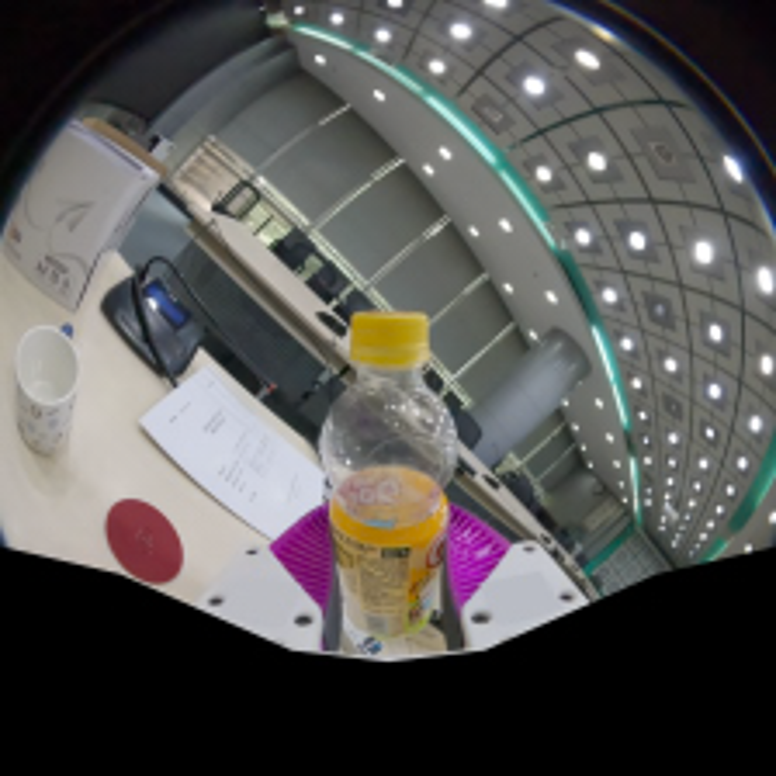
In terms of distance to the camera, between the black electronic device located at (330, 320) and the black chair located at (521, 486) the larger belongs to the black chair.
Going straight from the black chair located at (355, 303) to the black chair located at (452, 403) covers 323.3 cm.
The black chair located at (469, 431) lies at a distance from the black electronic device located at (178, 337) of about 348.8 cm.
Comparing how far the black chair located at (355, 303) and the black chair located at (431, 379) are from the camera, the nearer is the black chair located at (355, 303).
